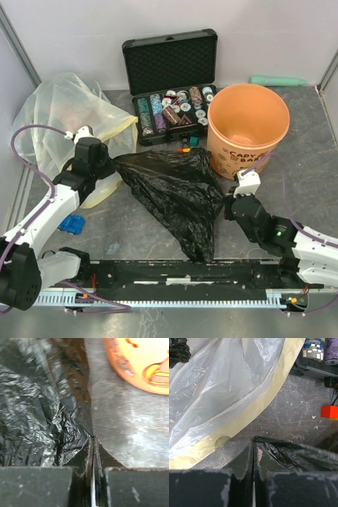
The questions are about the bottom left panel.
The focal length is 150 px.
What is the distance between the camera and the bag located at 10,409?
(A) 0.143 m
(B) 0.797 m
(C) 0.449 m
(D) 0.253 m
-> D
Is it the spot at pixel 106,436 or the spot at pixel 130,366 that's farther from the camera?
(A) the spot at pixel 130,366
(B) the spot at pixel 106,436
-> B
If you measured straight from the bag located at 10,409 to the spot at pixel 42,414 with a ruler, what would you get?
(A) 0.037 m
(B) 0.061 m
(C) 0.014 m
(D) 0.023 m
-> B
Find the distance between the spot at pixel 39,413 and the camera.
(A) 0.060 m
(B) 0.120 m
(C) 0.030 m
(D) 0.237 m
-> D
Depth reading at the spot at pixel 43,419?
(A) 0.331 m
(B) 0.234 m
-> B
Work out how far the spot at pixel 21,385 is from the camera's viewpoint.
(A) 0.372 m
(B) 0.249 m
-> B
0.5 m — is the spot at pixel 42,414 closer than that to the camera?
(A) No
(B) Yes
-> B
